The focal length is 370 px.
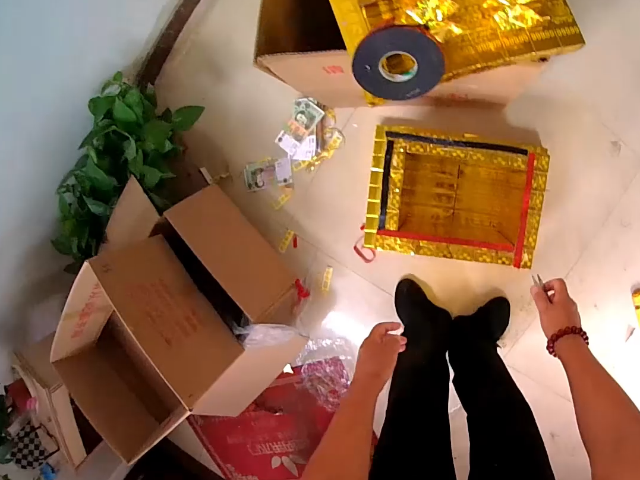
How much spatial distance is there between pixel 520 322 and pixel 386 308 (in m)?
0.42

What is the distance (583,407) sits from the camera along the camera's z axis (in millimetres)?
323

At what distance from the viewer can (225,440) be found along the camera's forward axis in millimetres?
1492

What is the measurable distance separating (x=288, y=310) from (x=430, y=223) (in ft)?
1.70

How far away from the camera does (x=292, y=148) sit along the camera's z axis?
105.0 centimetres

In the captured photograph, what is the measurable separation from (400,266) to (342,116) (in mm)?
478

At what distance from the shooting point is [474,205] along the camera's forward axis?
954 millimetres

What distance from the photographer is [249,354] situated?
3.051 ft

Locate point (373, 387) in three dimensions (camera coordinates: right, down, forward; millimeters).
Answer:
(66, 200, 468)

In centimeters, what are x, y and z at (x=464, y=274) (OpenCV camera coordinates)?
(41.1, 9.7, 98.2)

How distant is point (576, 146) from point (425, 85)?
0.69m

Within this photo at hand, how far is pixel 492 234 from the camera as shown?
91.4cm

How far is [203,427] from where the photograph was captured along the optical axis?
150.6cm

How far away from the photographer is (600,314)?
878 mm

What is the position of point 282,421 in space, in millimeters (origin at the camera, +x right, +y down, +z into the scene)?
(-195, 717, 1359)

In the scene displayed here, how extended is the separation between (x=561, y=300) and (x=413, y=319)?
0.59 metres

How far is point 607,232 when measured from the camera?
85.4cm
